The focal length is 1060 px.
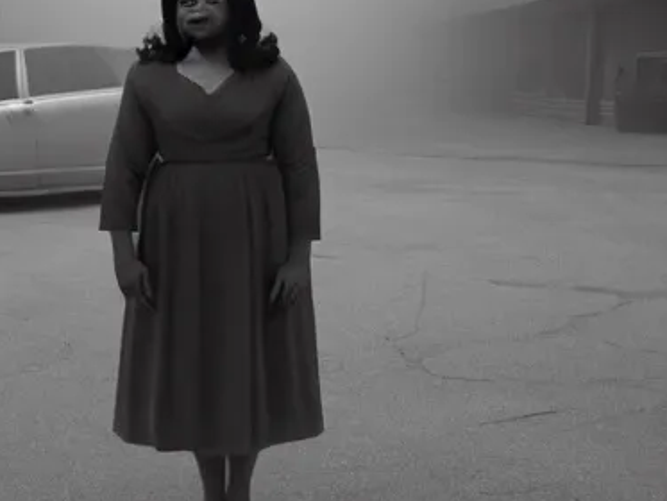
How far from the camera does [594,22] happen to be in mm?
26306

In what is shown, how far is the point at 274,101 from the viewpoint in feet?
8.70

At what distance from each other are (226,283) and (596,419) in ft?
6.32

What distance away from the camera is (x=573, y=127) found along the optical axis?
78.7 feet

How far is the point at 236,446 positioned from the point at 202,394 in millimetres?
154

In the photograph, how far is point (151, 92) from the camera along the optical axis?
8.52 feet

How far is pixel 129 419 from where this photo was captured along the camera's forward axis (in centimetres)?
273

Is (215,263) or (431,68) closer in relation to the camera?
(215,263)

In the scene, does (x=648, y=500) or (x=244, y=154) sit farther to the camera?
(x=648, y=500)

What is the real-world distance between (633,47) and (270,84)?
23775 mm

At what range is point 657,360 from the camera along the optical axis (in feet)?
16.0

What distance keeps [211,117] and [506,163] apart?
1243 cm

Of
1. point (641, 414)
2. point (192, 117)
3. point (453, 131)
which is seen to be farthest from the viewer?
point (453, 131)

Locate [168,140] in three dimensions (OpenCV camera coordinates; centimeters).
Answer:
(-41, -28, 264)

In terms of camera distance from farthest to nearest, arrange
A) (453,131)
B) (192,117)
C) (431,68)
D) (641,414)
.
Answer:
1. (431,68)
2. (453,131)
3. (641,414)
4. (192,117)

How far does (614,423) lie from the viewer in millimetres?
4028

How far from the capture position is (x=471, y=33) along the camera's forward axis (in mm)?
39207

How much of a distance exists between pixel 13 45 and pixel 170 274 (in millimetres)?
7682

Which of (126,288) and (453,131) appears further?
(453,131)

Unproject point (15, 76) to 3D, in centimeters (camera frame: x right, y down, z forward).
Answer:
(-293, -161, 952)

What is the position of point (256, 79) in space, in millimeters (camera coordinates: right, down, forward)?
(-192, -426, 2630)

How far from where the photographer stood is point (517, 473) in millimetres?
3518

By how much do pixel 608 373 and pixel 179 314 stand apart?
2.55m
